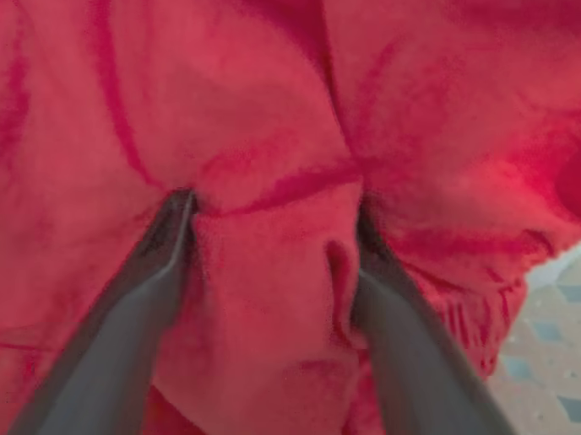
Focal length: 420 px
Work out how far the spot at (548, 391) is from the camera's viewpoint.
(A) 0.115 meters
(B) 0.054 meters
(A)
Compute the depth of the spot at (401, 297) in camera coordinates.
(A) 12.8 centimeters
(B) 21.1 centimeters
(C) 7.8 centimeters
(C)
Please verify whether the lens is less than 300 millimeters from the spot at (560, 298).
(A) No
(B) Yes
(B)
